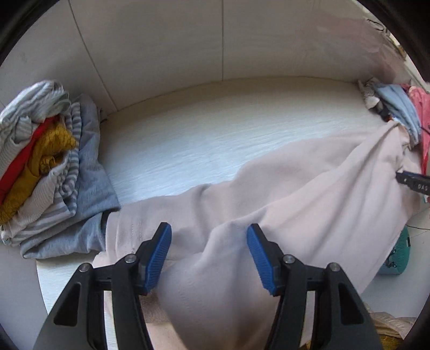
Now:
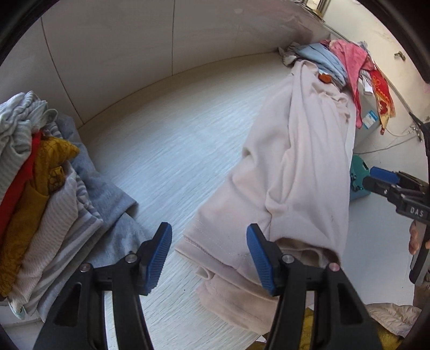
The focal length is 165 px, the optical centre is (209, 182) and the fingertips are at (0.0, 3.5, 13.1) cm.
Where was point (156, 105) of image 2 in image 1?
[186, 110]
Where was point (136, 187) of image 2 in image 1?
[126, 193]
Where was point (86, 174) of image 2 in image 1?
[84, 165]
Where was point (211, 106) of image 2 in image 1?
[245, 128]
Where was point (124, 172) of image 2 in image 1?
[123, 174]
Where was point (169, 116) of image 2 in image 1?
[192, 127]
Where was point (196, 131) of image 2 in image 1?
[213, 153]
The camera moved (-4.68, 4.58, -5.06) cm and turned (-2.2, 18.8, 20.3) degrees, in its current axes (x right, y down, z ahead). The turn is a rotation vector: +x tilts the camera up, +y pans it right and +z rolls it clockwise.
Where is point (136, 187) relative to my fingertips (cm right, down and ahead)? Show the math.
Same point in image 1: (126, 193)
Lens distortion: small
With the camera's turn undone = (126, 193) rotated by (2.2, -18.8, -20.3) degrees = (55, 235)
Disparity in x = 55 - 136 = -81 px
Pixels from centre = 55 - 209 = -154 px
Depth = (focal length × move right - pixels from centre × move ahead) / disparity = (165 × (-4.68) - (-154) × (-5.06)) / (-81) = (-772.2 - 779.24) / (-81) = -1551.44 / (-81) = 19.2 cm
Right of the camera ≈ -9.1 cm
Down from the camera ≈ 0.6 cm
Offset = (right, down, depth) - fingertips = (-9.1, 0.6, 19.2) - (0.0, 3.5, 13.1) = (-9.1, -2.9, 6.1) cm
Between the fingers? no
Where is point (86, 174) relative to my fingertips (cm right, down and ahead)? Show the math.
Same point in image 1: (84, 165)
Lens distortion: too large to triangulate
Depth ≈ 16.7 cm
Right of the camera ≈ -15.7 cm
Down from the camera ≈ -1.0 cm
Offset = (right, down, depth) - fingertips = (-15.7, -1.0, 16.7) - (0.0, 3.5, 13.1) = (-15.7, -4.5, 3.6) cm
Between the fingers? no
